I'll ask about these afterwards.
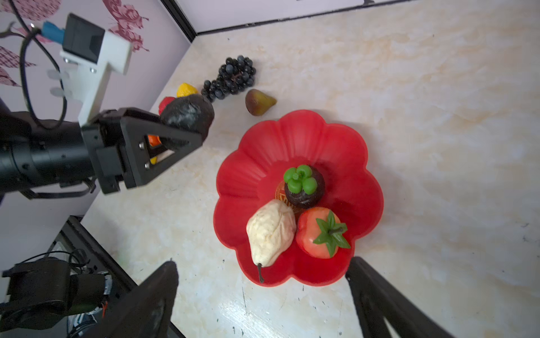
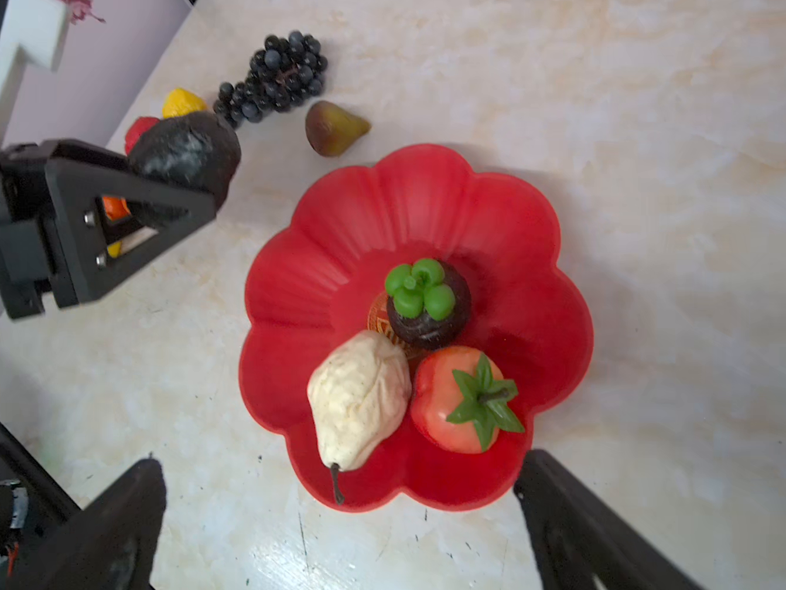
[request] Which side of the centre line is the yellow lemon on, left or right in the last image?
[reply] Left
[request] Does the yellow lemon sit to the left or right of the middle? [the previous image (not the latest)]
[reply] Left
